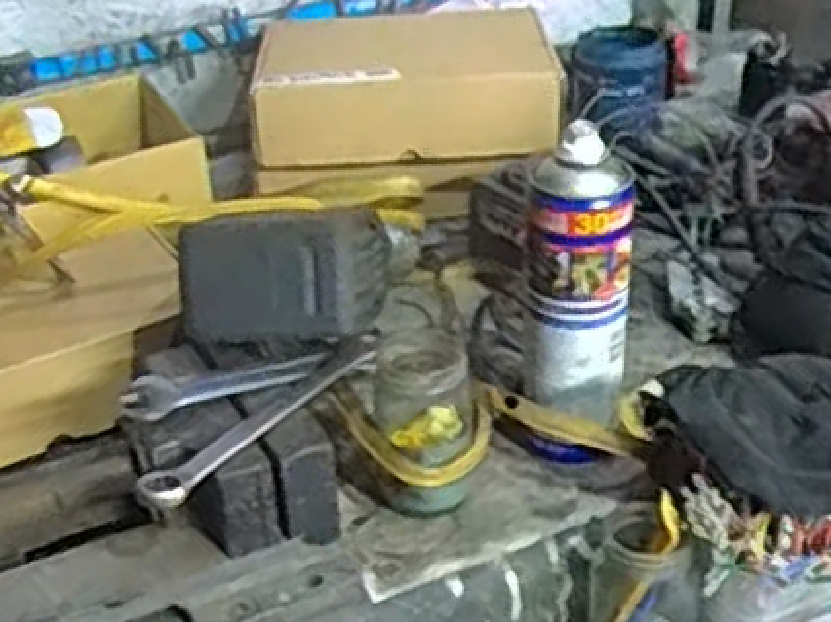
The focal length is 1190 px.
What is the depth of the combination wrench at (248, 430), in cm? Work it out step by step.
Opposite edges: (141, 503), (376, 349)
Physical size across the view ~ 16.2 cm
Apparent size = sqrt((376 - 141)**2 + (503 - 349)**2) = 281 px
Depth = focal length * physical size / apparent size = 1190 * 16.2 / 281 = 68.6 cm
